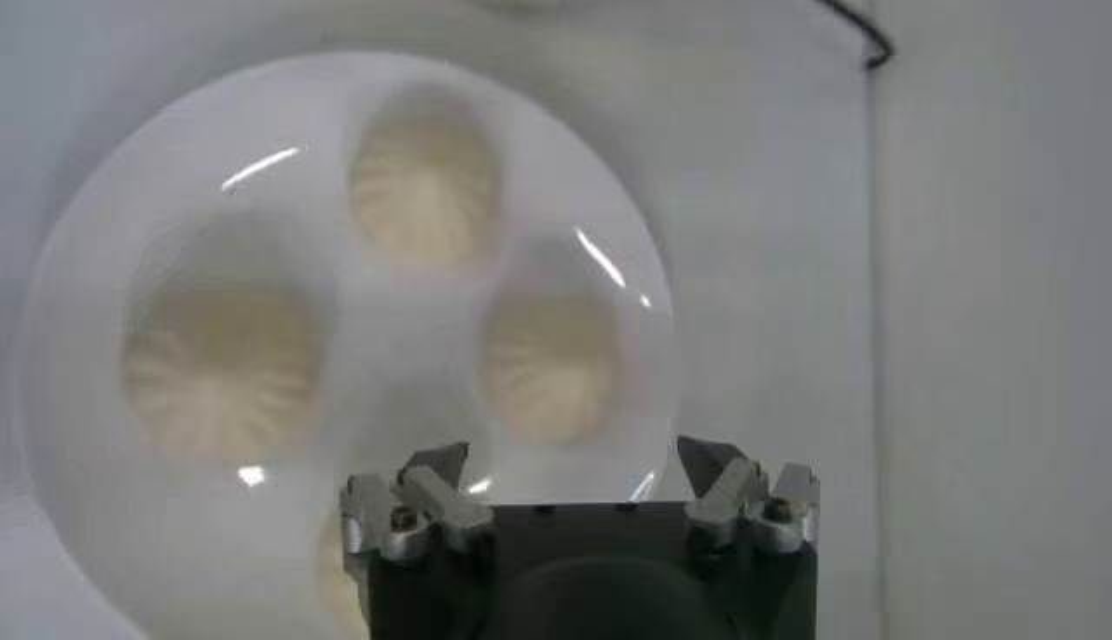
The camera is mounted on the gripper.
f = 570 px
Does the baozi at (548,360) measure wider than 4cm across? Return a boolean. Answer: true
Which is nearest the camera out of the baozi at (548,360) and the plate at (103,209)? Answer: the plate
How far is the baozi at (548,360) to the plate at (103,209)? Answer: 22cm
